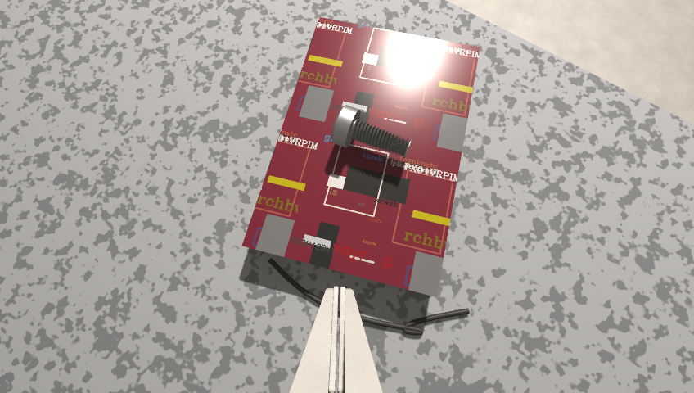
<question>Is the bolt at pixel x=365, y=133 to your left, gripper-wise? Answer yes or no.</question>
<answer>no</answer>
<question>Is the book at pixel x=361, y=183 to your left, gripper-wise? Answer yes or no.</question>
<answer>no</answer>
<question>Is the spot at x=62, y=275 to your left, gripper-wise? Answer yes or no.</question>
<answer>yes</answer>
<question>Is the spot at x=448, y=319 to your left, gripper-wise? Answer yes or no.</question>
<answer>no</answer>
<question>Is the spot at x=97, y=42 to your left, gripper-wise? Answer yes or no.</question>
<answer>yes</answer>
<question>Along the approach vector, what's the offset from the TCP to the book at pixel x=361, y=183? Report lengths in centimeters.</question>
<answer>approximately 12.5 centimeters</answer>
